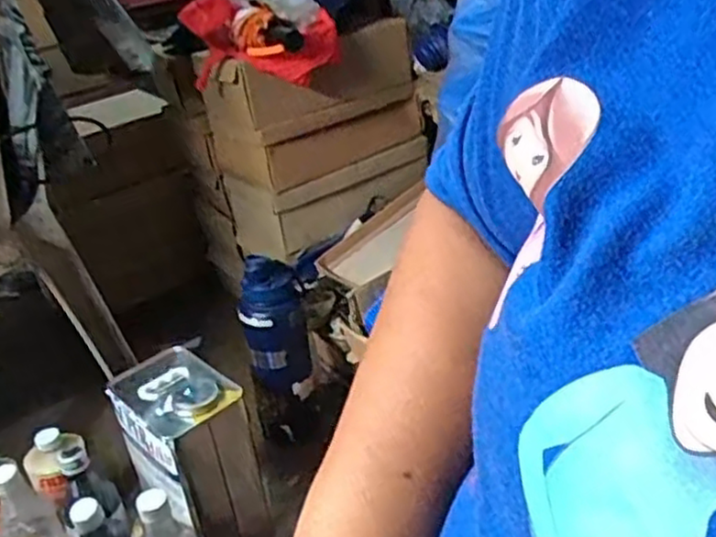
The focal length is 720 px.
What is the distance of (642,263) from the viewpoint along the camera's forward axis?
16.3cm

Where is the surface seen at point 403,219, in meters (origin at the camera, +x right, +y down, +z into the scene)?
(0.079, -0.084, 1.236)

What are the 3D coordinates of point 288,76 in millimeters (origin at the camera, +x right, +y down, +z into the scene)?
(-102, -280, 1044)

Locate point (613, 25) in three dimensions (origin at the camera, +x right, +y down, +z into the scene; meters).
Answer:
(0.067, -0.064, 0.186)

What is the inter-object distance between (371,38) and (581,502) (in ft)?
3.573

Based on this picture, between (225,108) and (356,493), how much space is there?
88.2cm

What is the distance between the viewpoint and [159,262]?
53.90 inches

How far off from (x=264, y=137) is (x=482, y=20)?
14.90 inches

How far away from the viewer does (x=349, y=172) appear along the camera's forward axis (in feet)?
3.899

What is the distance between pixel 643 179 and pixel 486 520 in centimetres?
9.9

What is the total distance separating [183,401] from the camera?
2.683 feet

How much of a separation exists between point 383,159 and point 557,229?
1061mm

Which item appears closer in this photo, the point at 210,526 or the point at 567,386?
the point at 567,386

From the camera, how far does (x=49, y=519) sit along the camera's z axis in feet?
2.952

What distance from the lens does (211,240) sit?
138.5cm

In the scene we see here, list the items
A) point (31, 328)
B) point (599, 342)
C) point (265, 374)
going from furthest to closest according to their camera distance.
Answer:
point (31, 328), point (265, 374), point (599, 342)

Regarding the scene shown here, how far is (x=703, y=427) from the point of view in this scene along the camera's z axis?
0.138 metres

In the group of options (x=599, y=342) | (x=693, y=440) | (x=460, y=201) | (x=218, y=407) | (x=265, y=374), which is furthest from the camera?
(x=265, y=374)

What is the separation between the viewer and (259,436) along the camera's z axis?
1031mm

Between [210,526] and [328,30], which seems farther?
[328,30]

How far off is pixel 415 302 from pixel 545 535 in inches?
6.63

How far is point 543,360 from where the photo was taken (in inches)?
6.57

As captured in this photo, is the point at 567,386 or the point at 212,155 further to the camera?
the point at 212,155
